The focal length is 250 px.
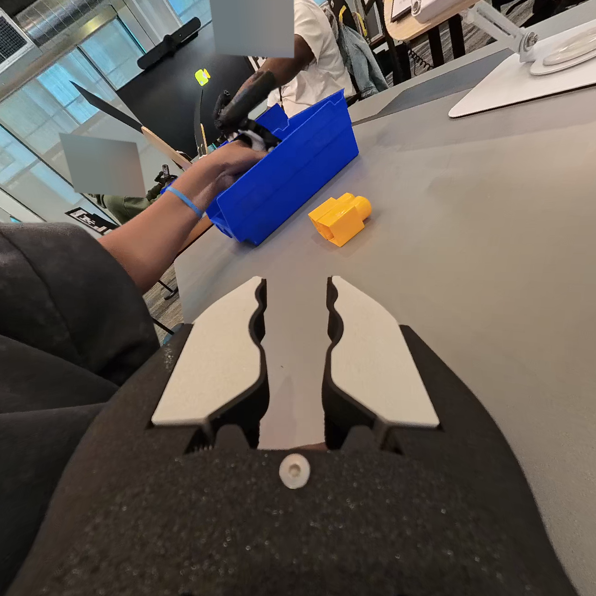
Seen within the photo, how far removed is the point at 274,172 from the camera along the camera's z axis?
0.402 metres

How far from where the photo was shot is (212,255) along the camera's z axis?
567 mm

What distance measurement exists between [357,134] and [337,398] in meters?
0.647

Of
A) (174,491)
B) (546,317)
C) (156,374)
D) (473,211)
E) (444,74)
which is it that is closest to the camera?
(174,491)

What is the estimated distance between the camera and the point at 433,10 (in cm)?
26.9

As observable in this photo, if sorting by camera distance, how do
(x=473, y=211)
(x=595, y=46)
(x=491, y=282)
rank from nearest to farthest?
1. (x=491, y=282)
2. (x=473, y=211)
3. (x=595, y=46)

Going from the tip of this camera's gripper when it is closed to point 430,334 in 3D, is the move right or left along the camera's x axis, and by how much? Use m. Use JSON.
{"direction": "right", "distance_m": 0.089}

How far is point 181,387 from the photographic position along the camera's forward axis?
0.228 ft

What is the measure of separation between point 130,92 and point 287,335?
13.664 feet

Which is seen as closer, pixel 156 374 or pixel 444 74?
pixel 156 374

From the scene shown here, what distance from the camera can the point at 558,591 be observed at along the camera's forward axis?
3.9 cm

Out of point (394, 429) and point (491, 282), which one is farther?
point (491, 282)

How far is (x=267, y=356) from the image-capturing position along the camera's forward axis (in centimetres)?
24.1

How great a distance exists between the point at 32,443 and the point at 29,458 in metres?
0.011

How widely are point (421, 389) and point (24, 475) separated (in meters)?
0.273

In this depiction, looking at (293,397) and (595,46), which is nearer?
(293,397)

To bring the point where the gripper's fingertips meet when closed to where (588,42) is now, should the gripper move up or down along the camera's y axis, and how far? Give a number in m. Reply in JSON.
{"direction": "up", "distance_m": 0.263}

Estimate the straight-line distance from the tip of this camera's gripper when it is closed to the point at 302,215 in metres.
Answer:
0.315

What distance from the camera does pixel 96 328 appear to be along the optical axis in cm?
32.9

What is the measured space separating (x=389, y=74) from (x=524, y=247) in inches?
131.90

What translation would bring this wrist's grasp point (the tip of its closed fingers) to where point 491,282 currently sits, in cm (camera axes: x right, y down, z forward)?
(13.0, -0.1, 2.4)

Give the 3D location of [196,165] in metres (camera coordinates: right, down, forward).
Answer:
(-0.177, -0.231, 0.435)

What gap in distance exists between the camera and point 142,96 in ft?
9.882

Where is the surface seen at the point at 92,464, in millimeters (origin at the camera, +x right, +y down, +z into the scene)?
(-44, 35, 53)

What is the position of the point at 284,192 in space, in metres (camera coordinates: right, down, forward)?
(-0.024, -0.180, 0.427)

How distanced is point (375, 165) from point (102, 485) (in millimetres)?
455

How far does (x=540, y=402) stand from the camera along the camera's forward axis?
0.116 metres
